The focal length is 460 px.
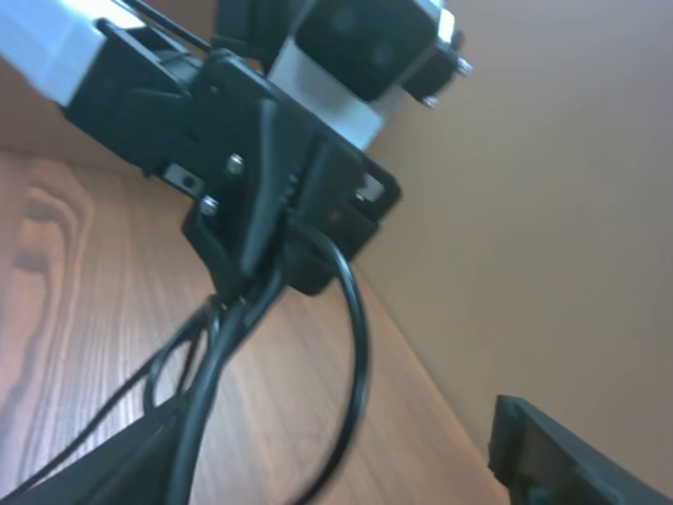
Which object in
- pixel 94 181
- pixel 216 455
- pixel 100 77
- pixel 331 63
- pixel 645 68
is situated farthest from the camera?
pixel 94 181

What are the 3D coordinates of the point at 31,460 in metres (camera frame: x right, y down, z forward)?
(-0.293, 0.200, 0.443)

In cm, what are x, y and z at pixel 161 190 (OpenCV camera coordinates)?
(-36.3, -13.0, 95.9)

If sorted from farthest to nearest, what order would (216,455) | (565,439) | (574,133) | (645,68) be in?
(574,133), (645,68), (216,455), (565,439)

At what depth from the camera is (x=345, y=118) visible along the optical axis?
0.630 feet

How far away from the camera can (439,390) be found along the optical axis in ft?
2.719

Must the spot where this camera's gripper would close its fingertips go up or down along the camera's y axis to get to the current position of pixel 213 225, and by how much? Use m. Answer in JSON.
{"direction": "up", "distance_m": 0.045}

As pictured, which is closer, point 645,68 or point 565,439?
point 565,439

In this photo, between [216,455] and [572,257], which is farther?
[572,257]

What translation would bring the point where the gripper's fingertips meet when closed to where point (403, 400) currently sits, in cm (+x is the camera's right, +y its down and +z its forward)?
(10.9, 21.4, 66.5)

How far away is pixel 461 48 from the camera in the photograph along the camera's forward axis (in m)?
0.886

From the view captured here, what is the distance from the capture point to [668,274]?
55.7 cm

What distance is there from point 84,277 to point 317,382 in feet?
1.231

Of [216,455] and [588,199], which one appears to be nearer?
[216,455]

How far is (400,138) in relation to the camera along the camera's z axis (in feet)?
3.317

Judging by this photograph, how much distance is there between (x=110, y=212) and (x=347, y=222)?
2.374ft

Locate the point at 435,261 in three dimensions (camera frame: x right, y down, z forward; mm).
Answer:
(193, 18, 882)

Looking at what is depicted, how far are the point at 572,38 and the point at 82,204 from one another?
2.821 ft

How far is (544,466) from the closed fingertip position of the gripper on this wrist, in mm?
38

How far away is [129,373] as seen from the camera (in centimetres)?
56.9

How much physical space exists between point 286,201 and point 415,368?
0.751 meters

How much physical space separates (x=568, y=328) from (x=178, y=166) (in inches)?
24.79

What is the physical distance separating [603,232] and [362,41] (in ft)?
1.933

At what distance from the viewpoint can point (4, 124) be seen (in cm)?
80.4

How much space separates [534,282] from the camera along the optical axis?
706mm

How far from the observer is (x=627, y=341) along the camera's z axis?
587 millimetres

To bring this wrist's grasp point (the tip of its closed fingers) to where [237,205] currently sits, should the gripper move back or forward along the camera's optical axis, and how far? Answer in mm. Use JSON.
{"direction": "forward", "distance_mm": 78}
